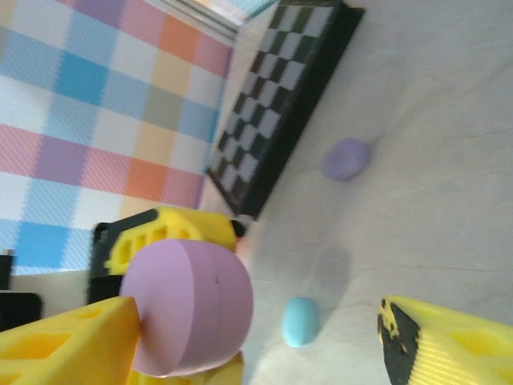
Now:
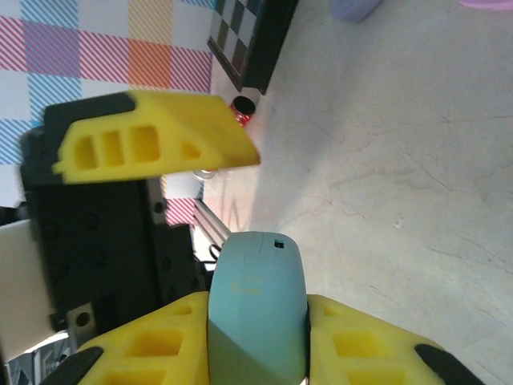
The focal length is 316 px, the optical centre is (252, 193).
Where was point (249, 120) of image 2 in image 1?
[239, 241]
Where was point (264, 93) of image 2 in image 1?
[256, 220]
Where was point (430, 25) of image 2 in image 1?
[400, 194]
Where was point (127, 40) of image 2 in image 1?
[129, 159]
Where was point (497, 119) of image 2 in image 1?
[457, 270]
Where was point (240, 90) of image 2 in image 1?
[236, 215]
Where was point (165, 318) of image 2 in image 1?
on the gripper
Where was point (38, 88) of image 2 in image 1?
[36, 192]
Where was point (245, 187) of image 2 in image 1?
hidden
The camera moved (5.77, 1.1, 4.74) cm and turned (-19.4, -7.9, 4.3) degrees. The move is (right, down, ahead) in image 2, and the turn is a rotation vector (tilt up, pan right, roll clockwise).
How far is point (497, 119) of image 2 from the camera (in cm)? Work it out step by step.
Same point in image 1: (457, 270)
Lens distortion: small
Without the rotation = (457, 270) rotated by (19.4, 7.9, -4.3) degrees = (523, 145)
Parallax in x = 523 − 497 = 26 px
Pixels from centre = 523 − 252 = 271 px
Depth = (focal length × move right − pixels from centre × move ahead) ÷ parallax = (316 × 5.77 − 271 × 4.74) ÷ 26 = (1823.32 − 1284.54) ÷ 26 = 538.78 ÷ 26 = 20.7 cm
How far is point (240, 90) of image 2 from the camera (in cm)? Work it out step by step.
Same point in image 1: (236, 215)
Lens distortion: small
Without the rotation = (236, 215) rotated by (19.4, 7.9, -4.3) degrees = (278, 105)
Parallax in x = 278 − 240 = 38 px
Pixels from centre = 278 − 252 = 26 px
Depth = (focal length × move right − pixels from centre × move ahead) ÷ parallax = (316 × 5.77 − 26 × 4.74) ÷ 38 = (1823.32 − 123.24) ÷ 38 = 1700.08 ÷ 38 = 44.7 cm
